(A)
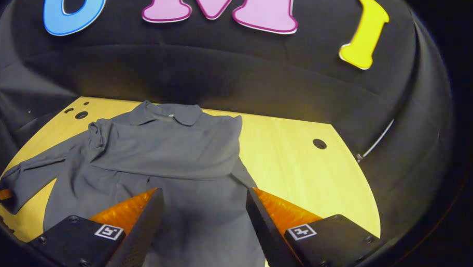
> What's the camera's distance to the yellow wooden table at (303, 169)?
410 mm
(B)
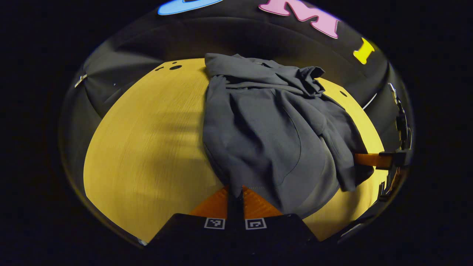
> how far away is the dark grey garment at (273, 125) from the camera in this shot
172 mm
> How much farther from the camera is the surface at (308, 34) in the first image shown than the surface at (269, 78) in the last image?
55 mm
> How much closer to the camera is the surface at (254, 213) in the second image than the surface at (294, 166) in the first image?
337 mm
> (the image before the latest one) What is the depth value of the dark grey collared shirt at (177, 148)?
371 mm
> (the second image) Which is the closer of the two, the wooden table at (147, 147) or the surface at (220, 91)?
the wooden table at (147, 147)
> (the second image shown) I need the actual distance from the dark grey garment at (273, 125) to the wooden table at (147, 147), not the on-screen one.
209 mm
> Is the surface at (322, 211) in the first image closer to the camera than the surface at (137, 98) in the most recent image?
no
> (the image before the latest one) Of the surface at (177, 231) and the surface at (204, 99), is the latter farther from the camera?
yes
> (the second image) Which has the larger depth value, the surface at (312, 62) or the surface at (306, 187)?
the surface at (312, 62)
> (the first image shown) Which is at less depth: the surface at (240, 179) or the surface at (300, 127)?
the surface at (240, 179)
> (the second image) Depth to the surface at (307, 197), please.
115 mm
